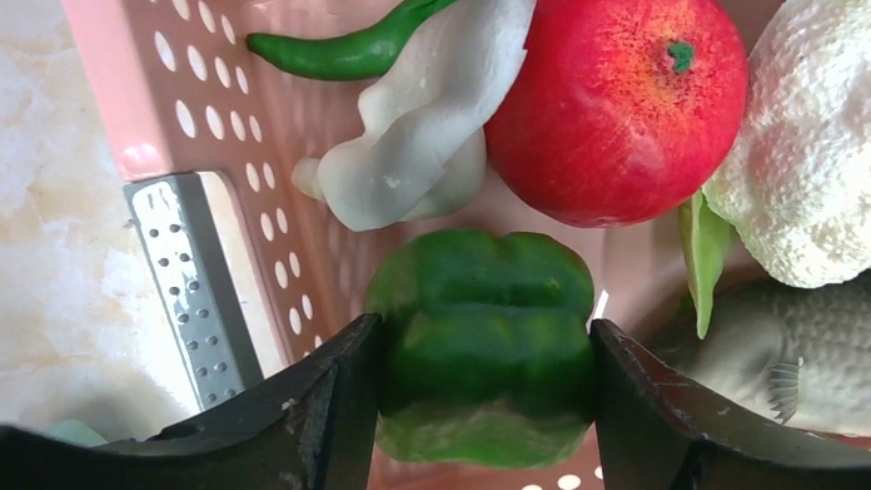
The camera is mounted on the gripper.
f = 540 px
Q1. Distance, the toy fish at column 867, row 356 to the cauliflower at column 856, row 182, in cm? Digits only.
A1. 6.3

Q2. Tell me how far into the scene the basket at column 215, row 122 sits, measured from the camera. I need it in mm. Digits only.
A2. 139

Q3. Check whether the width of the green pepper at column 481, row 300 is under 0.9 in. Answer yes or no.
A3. no

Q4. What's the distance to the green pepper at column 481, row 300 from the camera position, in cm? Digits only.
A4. 12.7

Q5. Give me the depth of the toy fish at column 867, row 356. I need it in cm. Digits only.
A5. 17.2

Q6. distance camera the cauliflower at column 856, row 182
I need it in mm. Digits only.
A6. 144

